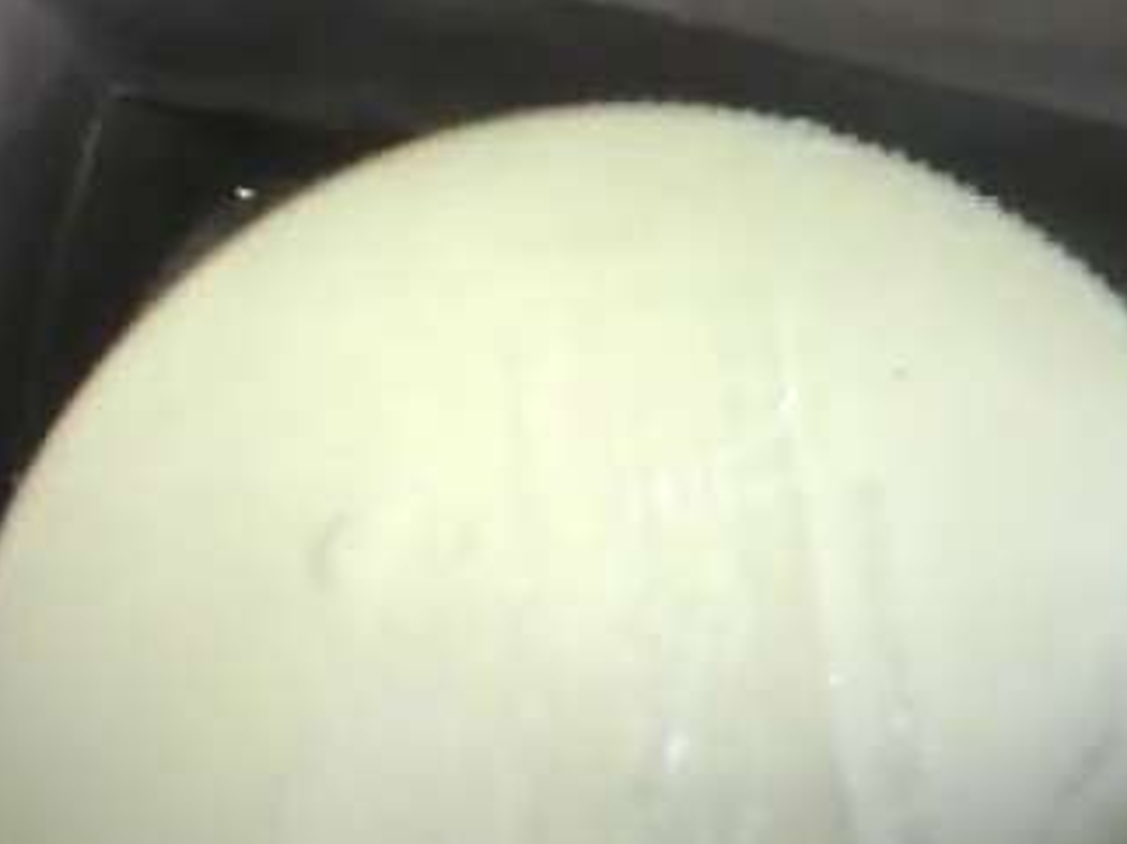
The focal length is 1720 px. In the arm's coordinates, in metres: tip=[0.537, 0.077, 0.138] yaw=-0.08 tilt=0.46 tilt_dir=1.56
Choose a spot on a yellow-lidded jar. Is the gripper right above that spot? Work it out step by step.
Yellow-lidded jar: pixel (642, 702)
Going straight down, the gripper lands at: (623, 796)
Gap right in the picture: about 0.001 m
Gap up in the picture: about 0.013 m
Picture right, in the arm's axes = (cos(yaw), sin(yaw)) = (cos(-0.08), sin(-0.08)) = (0.997, -0.080)
Picture up, in the arm's axes = (-sin(yaw), cos(yaw)) = (0.080, 0.997)
Move = gap right * picture right + gap up * picture up = 0.001 * (0.997, -0.080) + 0.013 * (0.080, 0.997) = (0.002, 0.013) m
New position = tip + move = (0.537, 0.077) + (0.002, 0.013) = (0.539, 0.090) m
Length of the move = sqrt(0.002^2 + 0.013^2) = 0.013 m
Lined up (within 0.02 m)? 0.013 < 0.02, so yes
